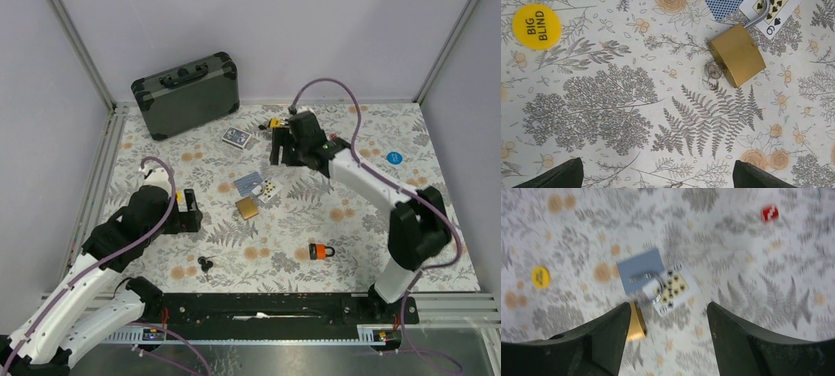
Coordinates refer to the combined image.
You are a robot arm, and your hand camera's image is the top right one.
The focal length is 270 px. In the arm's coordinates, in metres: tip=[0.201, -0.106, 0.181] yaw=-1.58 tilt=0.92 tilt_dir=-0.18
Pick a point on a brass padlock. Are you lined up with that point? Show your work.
Brass padlock: at (736, 54)
Spot straight below the gripper: (627, 154)
Gap right in the image ≈ 0.130 m
Gap up in the image ≈ 0.123 m
Image right, in the arm's axes = (cos(yaw), sin(yaw)) = (cos(-1.58), sin(-1.58)) = (-0.009, -1.000)
Image up, in the arm's axes = (-sin(yaw), cos(yaw)) = (1.000, -0.009)
Move = gap right × image right + gap up × image up = 0.130 × (-0.009, -1.000) + 0.123 × (1.000, -0.009) = (0.122, -0.131) m
Target = tip + move = (0.201, -0.106) + (0.122, -0.131) = (0.323, -0.237) m
Distance to move = √(0.122² + (-0.131)²) = 0.179 m
Lined up (within 0.02 m)? 0.179 ≥ 0.02, so no
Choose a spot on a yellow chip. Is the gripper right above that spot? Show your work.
Yellow chip: at (536, 26)
Spot straight below the gripper: (627, 154)
Gap right in the image ≈ -0.103 m
Gap up in the image ≈ 0.141 m
Image right, in the arm's axes = (cos(yaw), sin(yaw)) = (cos(-1.58), sin(-1.58)) = (-0.009, -1.000)
Image up, in the arm's axes = (-sin(yaw), cos(yaw)) = (1.000, -0.009)
Move = gap right × image right + gap up × image up = -0.103 × (-0.009, -1.000) + 0.141 × (1.000, -0.009) = (0.142, 0.102) m
Target = tip + move = (0.201, -0.106) + (0.142, 0.102) = (0.343, -0.004) m
Distance to move = √(0.142² + 0.102²) = 0.175 m
Lined up (within 0.02 m)? 0.175 ≥ 0.02, so no
